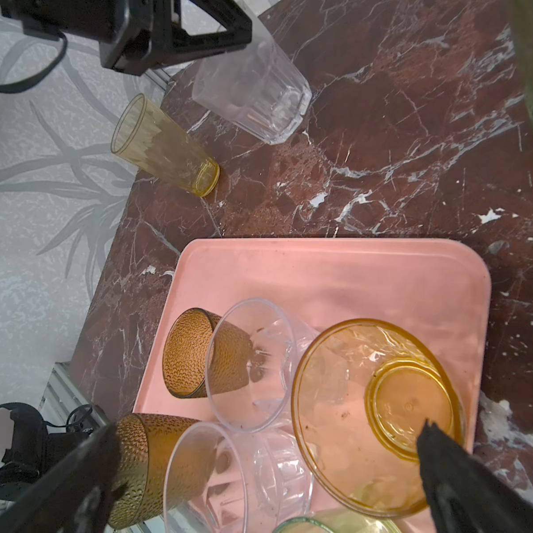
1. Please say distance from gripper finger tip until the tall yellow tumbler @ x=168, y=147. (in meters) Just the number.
0.397
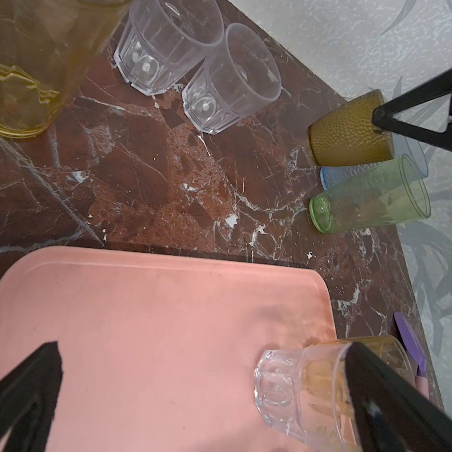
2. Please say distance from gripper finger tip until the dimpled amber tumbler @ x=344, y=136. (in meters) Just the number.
0.285
